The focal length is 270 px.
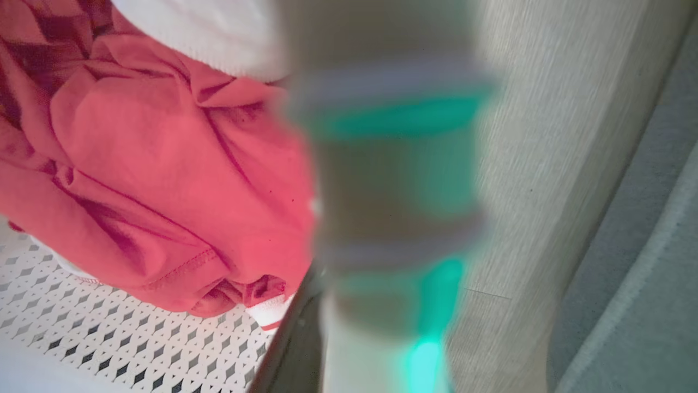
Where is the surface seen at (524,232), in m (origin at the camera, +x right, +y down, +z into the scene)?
(0.181, 0.039, 0.272)

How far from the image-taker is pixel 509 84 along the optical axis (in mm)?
245

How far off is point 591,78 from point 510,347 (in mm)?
281

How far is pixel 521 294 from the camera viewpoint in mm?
284

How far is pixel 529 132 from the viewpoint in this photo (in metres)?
0.250

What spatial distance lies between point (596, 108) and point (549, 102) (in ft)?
0.130

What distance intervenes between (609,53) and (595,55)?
0.011 metres

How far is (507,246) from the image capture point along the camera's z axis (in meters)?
0.279

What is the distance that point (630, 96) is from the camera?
8.65 inches

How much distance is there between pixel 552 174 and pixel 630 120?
74 mm

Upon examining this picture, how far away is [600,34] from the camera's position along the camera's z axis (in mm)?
219

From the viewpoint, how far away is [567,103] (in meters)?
0.238

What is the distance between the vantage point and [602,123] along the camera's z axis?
233 millimetres

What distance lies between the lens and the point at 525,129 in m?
0.250

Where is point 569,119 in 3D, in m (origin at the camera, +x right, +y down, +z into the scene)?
(0.202, -0.068, 0.240)

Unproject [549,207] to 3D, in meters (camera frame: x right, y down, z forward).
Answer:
(0.200, 0.013, 0.263)

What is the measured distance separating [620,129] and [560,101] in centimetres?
5.5

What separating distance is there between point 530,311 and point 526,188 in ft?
0.437
